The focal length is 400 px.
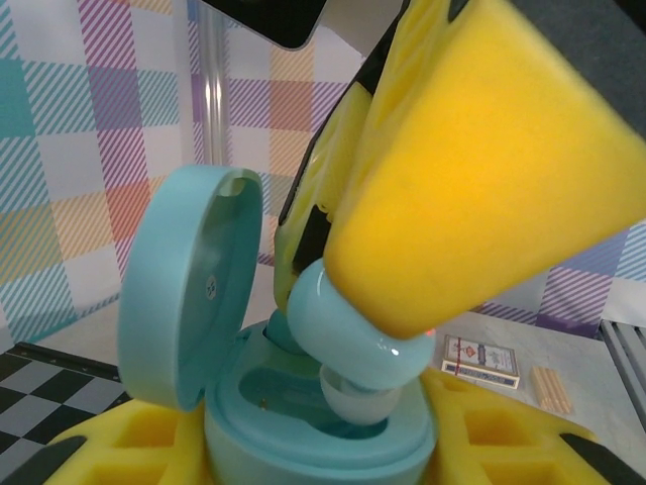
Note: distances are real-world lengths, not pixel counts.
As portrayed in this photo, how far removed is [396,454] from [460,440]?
0.013 meters

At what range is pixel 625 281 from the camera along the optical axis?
0.607m

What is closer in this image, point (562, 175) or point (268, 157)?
point (562, 175)

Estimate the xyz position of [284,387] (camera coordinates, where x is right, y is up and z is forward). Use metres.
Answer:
(-0.006, -0.026, 0.071)

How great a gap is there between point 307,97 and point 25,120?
0.433 meters

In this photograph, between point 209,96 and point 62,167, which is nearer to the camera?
point 62,167

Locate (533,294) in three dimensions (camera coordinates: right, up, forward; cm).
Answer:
(36.6, -8.6, 66.6)

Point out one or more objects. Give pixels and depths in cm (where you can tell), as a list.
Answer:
- plaid wall (61, 152): 53.6 cm
- open charging case (182, 293)

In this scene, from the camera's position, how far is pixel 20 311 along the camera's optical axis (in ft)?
1.710

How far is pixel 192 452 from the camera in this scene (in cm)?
6.0

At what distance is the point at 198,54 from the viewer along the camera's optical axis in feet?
2.429

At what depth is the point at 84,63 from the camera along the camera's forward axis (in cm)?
54.5

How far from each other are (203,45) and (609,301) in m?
0.827

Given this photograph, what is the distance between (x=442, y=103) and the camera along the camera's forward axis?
0.042 metres

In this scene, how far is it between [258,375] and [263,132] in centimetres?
75.3

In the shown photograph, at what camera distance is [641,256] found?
588 mm

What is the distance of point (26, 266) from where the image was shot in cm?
51.9

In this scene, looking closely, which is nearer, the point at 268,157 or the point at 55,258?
the point at 55,258
